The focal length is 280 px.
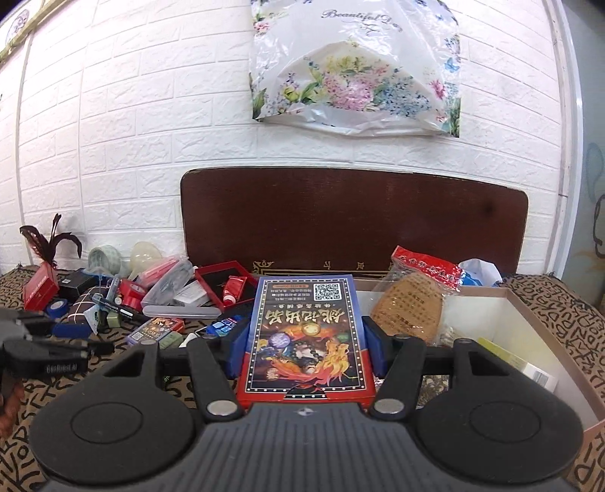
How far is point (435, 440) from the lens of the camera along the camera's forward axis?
4.3 cm

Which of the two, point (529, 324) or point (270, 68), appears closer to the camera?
point (529, 324)

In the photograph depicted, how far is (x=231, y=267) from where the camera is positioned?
58.4 cm

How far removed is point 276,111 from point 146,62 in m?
0.348

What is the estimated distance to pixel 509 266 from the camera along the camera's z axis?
23.65 inches

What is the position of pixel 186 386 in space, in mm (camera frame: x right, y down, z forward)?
(-152, 159, 313)

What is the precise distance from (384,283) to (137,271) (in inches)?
20.36

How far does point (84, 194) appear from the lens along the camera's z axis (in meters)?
0.539

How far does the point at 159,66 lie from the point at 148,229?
1.239ft

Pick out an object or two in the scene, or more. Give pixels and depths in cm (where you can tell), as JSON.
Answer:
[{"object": "brown board", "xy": [351, 219], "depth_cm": 56.6}, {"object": "cardboard box", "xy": [559, 363]}, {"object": "snack bag", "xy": [411, 298], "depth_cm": 30.1}]

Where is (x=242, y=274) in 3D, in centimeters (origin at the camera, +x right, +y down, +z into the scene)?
(-12.9, 2.7, 57.0)

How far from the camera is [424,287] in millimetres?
313

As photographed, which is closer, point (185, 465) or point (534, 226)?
point (185, 465)

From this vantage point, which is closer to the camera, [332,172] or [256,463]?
[256,463]

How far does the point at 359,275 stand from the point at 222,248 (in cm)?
29.9

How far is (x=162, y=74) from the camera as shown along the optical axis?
1.497 ft

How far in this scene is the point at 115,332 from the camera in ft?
1.299

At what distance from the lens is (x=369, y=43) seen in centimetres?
38.9
